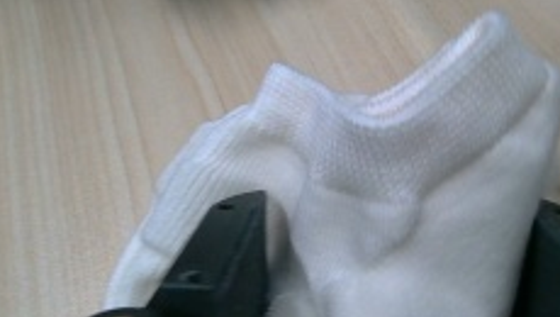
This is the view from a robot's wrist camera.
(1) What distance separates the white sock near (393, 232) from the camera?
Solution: Approx. 8.6 cm.
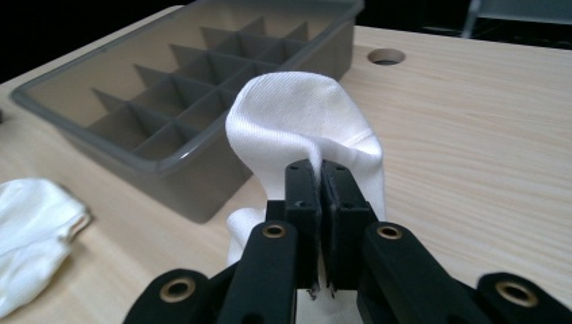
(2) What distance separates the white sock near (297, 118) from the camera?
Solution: Approx. 14.0 cm.
